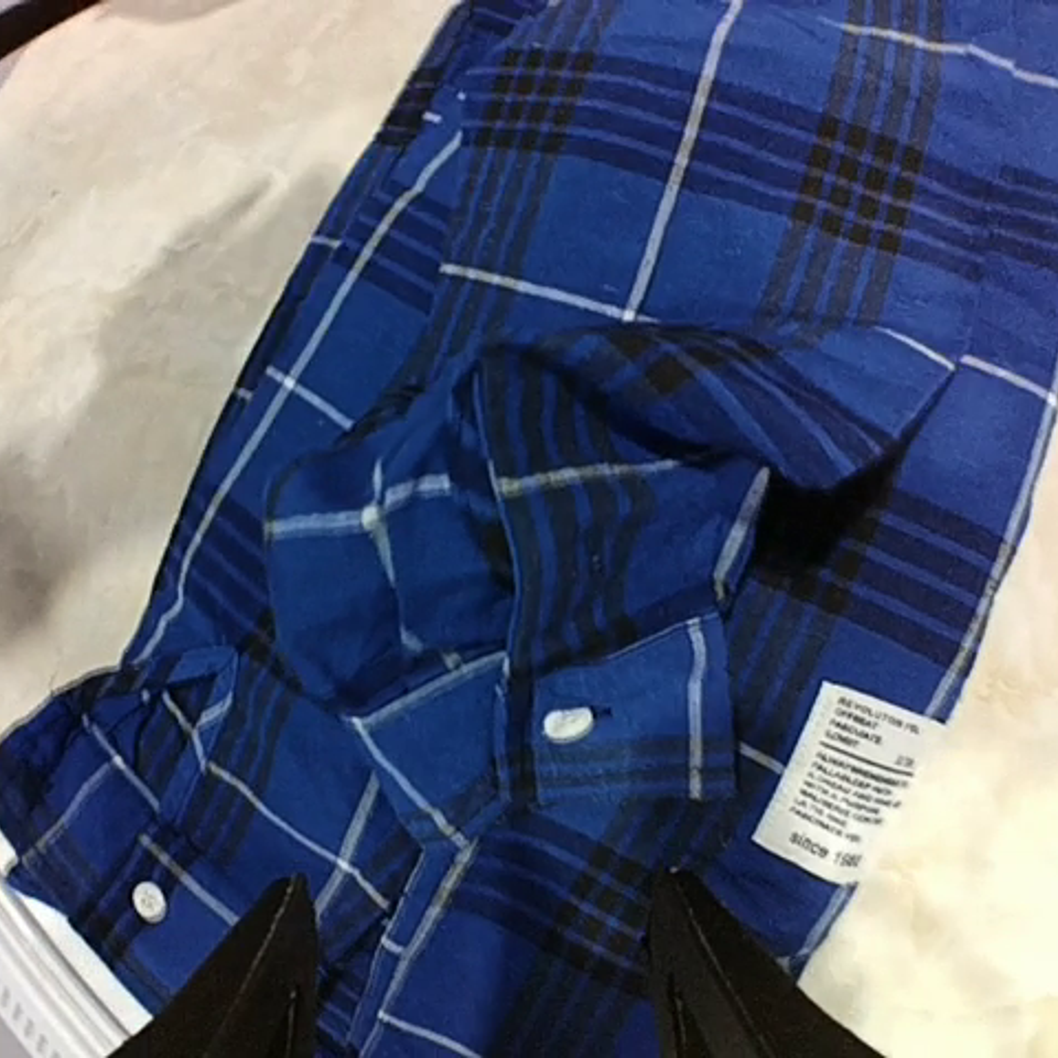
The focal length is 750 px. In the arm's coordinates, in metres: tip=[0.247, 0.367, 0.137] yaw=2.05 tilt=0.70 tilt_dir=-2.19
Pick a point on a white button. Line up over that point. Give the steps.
White button: pixel (565, 726)
Where the gripper would land: (620, 786)
Error right in the picture ≈ -0.011 m
Error up in the picture ≈ 0.018 m
Picture right, in the arm's axes = (cos(yaw), sin(yaw)) = (cos(2.05), sin(2.05)) = (-0.461, 0.887)
Picture up, in the arm's axes = (-sin(yaw), cos(yaw)) = (-0.887, -0.461)
Move = error right × picture right + error up × picture up = -0.011 × (-0.461, 0.887) + 0.018 × (-0.887, -0.461) = (-0.011, -0.018) m
Goal = tip + move = (0.247, 0.367) + (-0.011, -0.018) = (0.236, 0.349) m
Length of the move = √((-0.011)² + (-0.018)²) = 0.021 m
Lined up before moving (within 0.02 m)? 0.021 ≥ 0.02, so no
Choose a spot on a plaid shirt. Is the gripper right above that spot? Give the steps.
Plaid shirt: pixel (633, 428)
Where the gripper would land: (620, 786)
Error right in the picture ≈ 0.017 m
Error up in the picture ≈ 0.078 m
Picture right, in the arm's axes = (cos(yaw), sin(yaw)) = (cos(2.05), sin(2.05)) = (-0.461, 0.887)
Picture up, in the arm's axes = (-sin(yaw), cos(yaw)) = (-0.887, -0.461)
Move = error right × picture right + error up × picture up = 0.017 × (-0.461, 0.887) + 0.078 × (-0.887, -0.461) = (-0.077, -0.021) m
Goal = tip + move = (0.247, 0.367) + (-0.077, -0.021) = (0.170, 0.346) m
Length of the move = √((-0.077)² + (-0.021)²) = 0.080 m
Lined up (within 0.02 m)? 0.080 ≥ 0.02, so no
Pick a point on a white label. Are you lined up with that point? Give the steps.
White label: pixel (849, 772)
Where the gripper would land: (620, 786)
Error right in the picture ≈ 0.061 m
Error up in the picture ≈ 0.001 m
Picture right, in the arm's axes = (cos(yaw), sin(yaw)) = (cos(2.05), sin(2.05)) = (-0.461, 0.887)
Picture up, in the arm's axes = (-sin(yaw), cos(yaw)) = (-0.887, -0.461)
Move = error right × picture right + error up × picture up = 0.061 × (-0.461, 0.887) + 0.001 × (-0.887, -0.461) = (-0.029, 0.054) m
Goal = tip + move = (0.247, 0.367) + (-0.029, 0.054) = (0.218, 0.421) m
Length of the move = √((-0.029)² + 0.054²) = 0.061 m
Lined up (within 0.02 m)? 0.061 ≥ 0.02, so no
